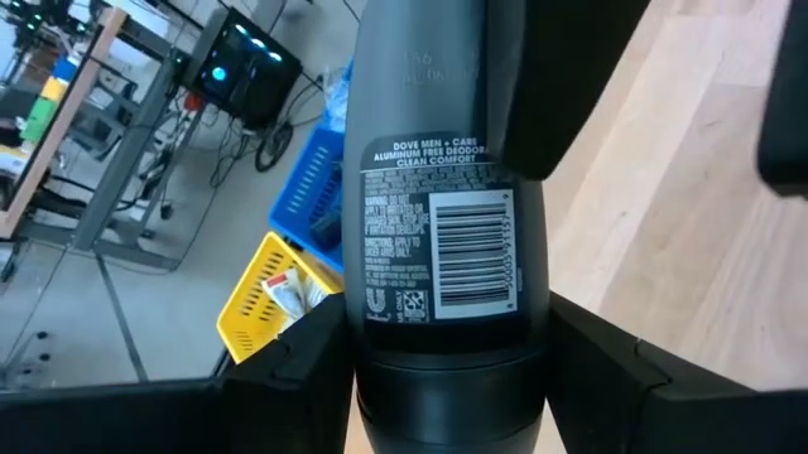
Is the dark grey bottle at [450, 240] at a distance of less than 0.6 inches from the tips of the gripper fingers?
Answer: No
